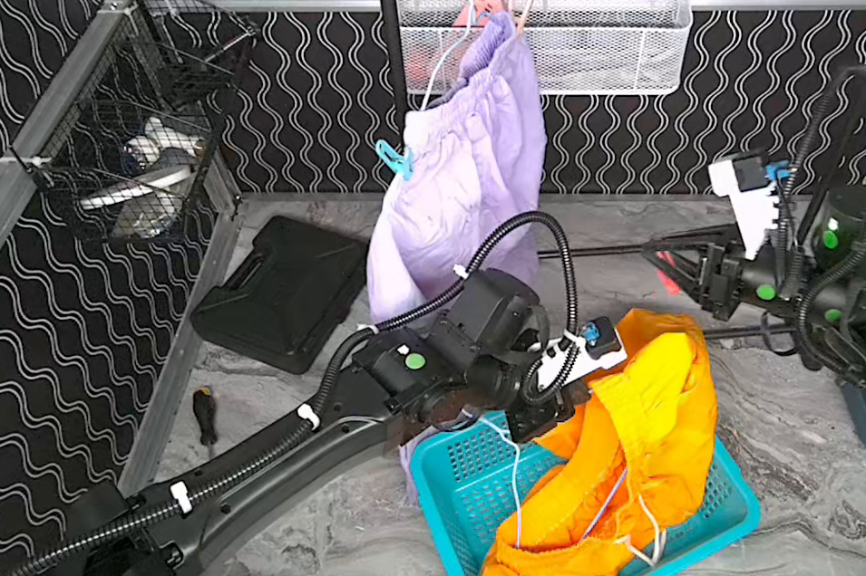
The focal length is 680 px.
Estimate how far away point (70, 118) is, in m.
0.77
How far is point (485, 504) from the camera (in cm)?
88.3
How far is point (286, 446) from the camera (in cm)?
47.3
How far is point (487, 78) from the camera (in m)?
0.71
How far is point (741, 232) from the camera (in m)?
0.59
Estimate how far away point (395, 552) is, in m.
0.85
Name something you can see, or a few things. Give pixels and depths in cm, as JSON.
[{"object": "black handled screwdriver", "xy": [204, 403], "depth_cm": 95.9}, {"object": "black wire basket", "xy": [129, 154], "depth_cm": 85.8}]
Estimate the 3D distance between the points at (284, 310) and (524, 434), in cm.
50.2
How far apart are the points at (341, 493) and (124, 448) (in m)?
0.34
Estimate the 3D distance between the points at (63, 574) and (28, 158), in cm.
47.2
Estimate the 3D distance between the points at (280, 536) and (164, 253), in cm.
49.3
